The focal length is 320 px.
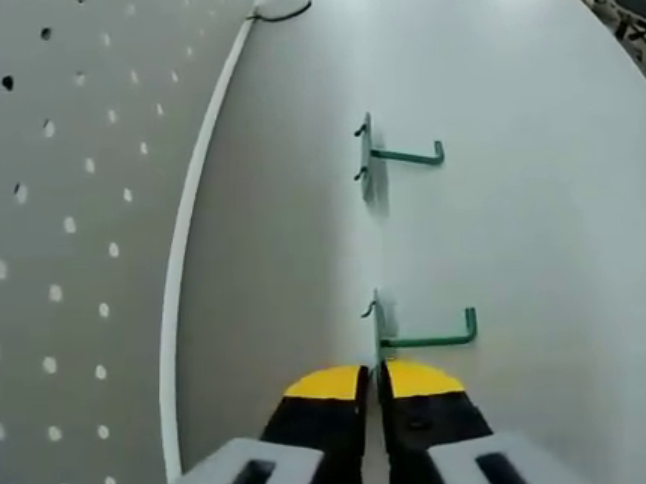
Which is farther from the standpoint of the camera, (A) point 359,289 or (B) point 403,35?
(B) point 403,35

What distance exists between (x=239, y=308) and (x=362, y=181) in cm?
8.5

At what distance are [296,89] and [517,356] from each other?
0.197m

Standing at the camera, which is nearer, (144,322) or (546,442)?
(546,442)

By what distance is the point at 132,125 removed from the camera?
0.409 feet

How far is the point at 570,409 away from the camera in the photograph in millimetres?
94

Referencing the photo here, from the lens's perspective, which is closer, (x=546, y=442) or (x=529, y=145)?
(x=546, y=442)

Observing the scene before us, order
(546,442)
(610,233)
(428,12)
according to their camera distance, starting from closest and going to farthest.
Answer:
(546,442) → (610,233) → (428,12)

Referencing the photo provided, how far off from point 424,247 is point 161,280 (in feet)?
0.427

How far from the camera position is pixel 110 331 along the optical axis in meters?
0.109

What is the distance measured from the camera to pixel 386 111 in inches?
6.62

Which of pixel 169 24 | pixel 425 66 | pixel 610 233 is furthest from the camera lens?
pixel 425 66

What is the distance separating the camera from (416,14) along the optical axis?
0.200 metres

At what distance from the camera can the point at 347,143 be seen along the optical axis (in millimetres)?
166

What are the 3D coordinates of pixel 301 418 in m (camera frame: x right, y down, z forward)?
(-0.007, 0.046, 0.074)

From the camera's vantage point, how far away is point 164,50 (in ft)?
0.453

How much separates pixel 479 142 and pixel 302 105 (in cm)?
10.8

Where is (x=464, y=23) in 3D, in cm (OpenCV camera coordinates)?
(10.6, -17.1, 18.7)

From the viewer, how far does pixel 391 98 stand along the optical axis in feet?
0.563

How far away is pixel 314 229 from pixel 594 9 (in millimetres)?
2344

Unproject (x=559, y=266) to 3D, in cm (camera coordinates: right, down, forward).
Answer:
(10.8, 1.4, 11.7)

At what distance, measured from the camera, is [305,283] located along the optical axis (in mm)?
144

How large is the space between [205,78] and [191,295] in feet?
0.454
